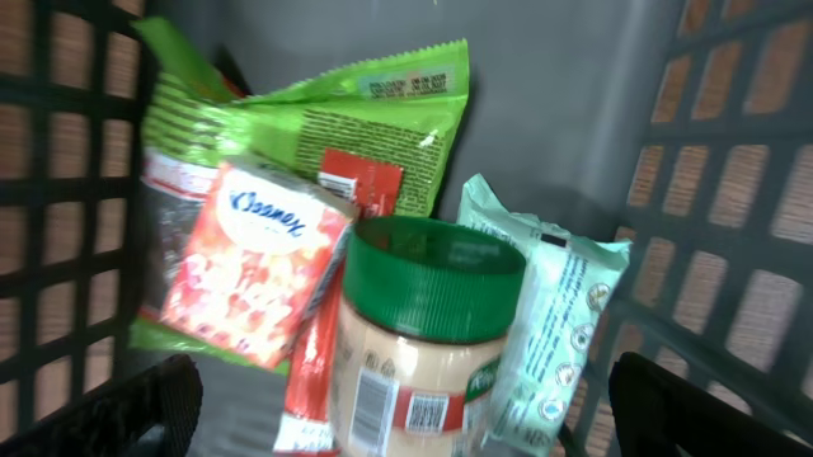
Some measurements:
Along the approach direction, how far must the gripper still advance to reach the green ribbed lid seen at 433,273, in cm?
Something like 3.7 cm.

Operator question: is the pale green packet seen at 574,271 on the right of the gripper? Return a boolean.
True

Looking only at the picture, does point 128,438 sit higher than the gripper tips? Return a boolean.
False.

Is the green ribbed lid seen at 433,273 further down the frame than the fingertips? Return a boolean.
False.

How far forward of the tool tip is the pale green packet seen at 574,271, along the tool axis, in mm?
Roughly 76 mm ahead of the tips.

